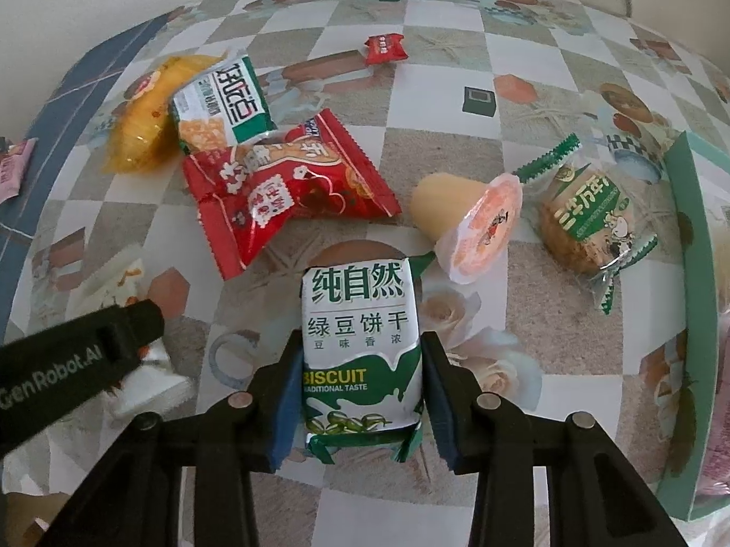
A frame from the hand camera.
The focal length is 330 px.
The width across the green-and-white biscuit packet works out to 3.9cm.
